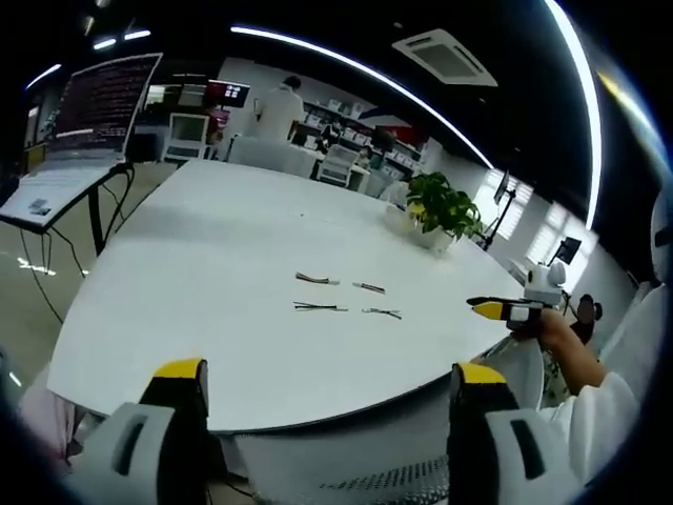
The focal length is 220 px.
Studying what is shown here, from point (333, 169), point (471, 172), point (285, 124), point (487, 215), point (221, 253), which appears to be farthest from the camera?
point (471, 172)

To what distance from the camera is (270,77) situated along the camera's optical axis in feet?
12.521

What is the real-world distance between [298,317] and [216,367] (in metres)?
0.157

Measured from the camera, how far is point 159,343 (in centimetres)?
20.1

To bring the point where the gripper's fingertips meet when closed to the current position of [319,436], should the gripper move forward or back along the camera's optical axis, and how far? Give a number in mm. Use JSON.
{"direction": "forward", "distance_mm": 72}

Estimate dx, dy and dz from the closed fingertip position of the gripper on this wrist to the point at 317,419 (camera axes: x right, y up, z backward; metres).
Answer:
(-0.018, -0.134, -0.086)

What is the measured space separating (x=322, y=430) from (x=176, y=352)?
0.658 feet

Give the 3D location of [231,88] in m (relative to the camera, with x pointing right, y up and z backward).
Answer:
(-1.564, 2.613, -2.338)

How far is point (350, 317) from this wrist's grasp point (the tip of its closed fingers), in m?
0.274

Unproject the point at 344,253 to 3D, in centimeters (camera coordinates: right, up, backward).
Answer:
(2.6, 2.1, -59.8)

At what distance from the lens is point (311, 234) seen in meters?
0.620

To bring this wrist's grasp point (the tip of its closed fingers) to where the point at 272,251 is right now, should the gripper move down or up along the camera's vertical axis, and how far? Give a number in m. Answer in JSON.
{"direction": "up", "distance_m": 0.070}

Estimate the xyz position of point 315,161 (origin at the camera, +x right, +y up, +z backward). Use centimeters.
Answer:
(-28.9, 152.9, -317.2)

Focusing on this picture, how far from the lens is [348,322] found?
0.377m

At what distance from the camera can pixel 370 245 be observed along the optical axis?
712 millimetres

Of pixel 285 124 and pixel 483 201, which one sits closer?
pixel 285 124

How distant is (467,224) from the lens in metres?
0.817

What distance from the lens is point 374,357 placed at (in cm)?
32.9

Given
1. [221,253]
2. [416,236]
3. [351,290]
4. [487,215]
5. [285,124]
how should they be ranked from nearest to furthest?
[221,253]
[351,290]
[416,236]
[285,124]
[487,215]

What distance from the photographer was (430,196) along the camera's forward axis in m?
0.857

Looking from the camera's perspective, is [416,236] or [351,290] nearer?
[351,290]

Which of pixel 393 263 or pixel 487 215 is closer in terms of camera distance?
pixel 393 263

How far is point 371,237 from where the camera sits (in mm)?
781

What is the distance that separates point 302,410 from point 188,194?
2.168 ft

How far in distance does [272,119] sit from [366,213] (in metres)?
2.120

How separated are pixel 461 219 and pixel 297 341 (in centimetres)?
83.0

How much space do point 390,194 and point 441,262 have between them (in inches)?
58.50
